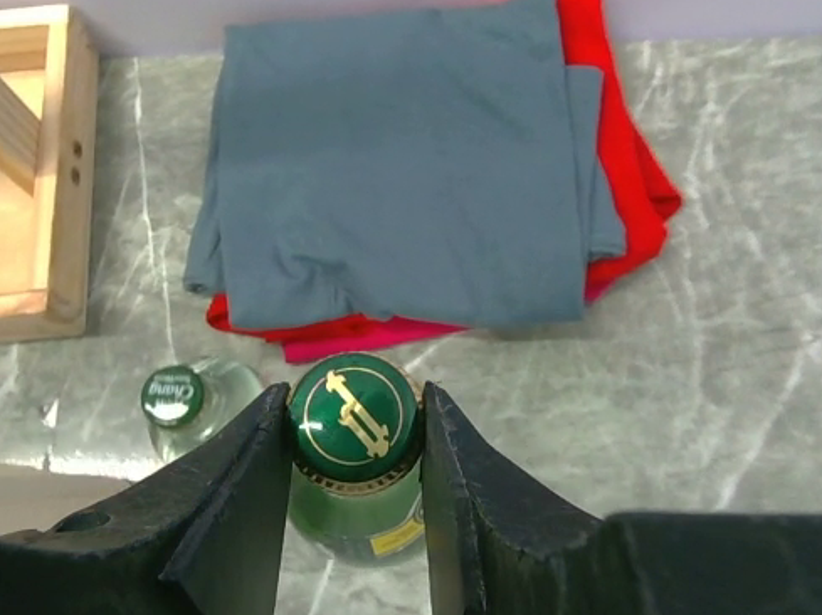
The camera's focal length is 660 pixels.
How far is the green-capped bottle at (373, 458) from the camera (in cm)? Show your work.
Actual span ≈ 2.4 cm
Endpoints: (296, 458), (417, 458)
Apparent span = 417 - 296 = 121 px
Distance = focal length * actual span / apparent span = 660 * 2.4 / 121 = 13.1 cm
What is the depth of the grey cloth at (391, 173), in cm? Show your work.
Actual span ≈ 26.3 cm
Endpoints: (206, 195), (593, 151)
Apparent span = sqrt((593 - 206)^2 + (195 - 151)^2) = 389 px
Distance = focal length * actual span / apparent span = 660 * 26.3 / 389 = 44.6 cm
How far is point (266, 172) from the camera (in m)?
0.432
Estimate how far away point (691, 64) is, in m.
0.507
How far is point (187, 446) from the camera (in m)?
0.291
